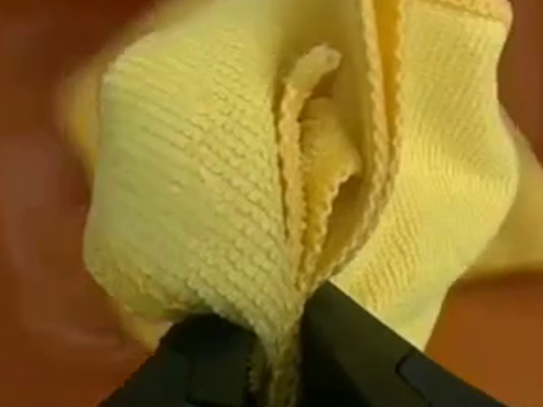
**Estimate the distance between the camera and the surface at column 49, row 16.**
8.4 in

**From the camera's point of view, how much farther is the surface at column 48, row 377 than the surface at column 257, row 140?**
5.8 in

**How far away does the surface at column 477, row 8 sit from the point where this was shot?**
4.5 in

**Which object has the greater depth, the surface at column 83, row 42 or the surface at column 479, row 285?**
the surface at column 479, row 285

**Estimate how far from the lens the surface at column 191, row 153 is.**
3.1 in

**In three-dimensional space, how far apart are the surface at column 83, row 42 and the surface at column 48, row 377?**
5.1 in

